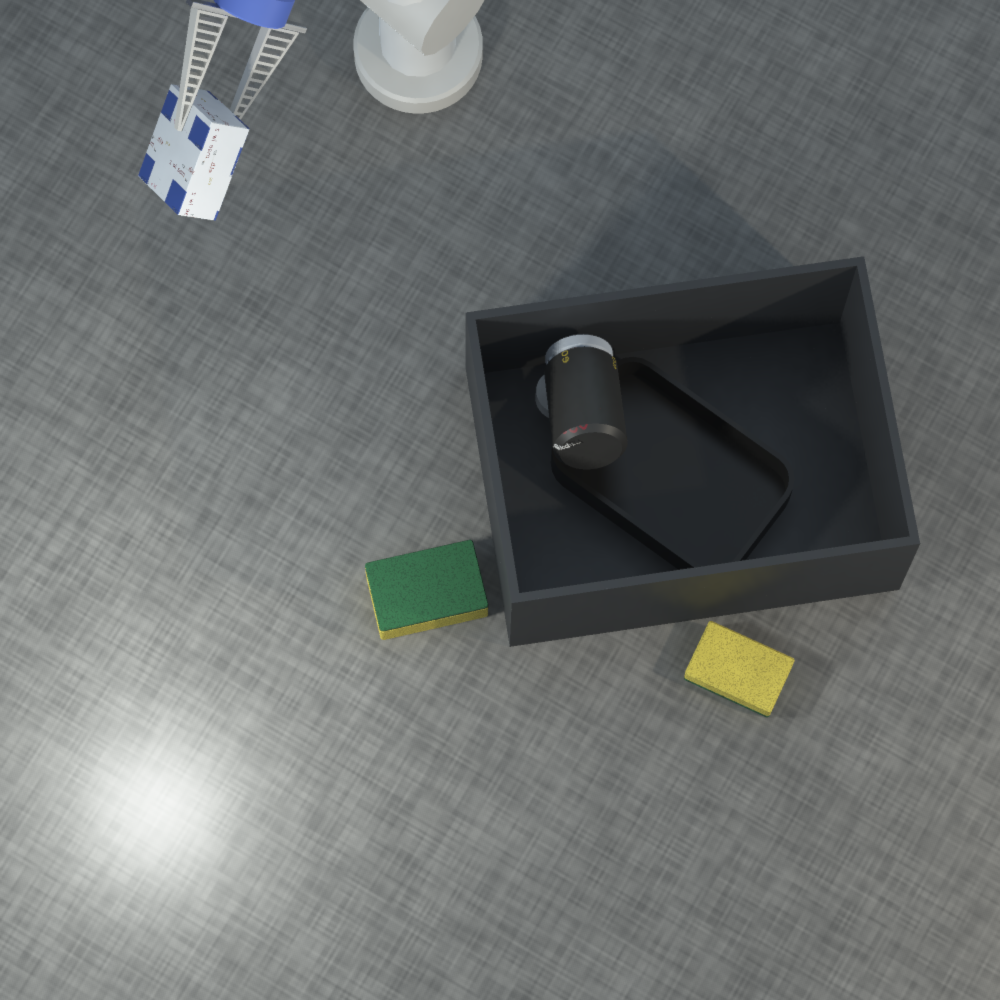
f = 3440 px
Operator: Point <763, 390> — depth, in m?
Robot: 3.55 m
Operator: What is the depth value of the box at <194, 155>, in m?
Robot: 3.26 m
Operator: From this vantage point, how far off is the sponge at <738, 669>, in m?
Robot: 3.44 m
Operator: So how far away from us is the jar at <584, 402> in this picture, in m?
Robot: 3.38 m
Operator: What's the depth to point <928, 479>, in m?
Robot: 3.52 m
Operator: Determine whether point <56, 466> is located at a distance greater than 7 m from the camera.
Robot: no
